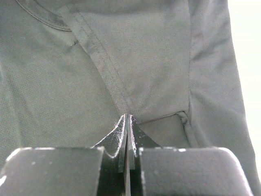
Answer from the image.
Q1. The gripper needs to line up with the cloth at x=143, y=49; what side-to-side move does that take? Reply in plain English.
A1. The lateral move that lines the hand up with the cloth at x=143, y=49 is 1.8 cm to the right.

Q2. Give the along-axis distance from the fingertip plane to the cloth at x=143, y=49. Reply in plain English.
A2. Looking down the gripper's axis, the fingertips are behind the cloth at x=143, y=49 by 7.9 cm.

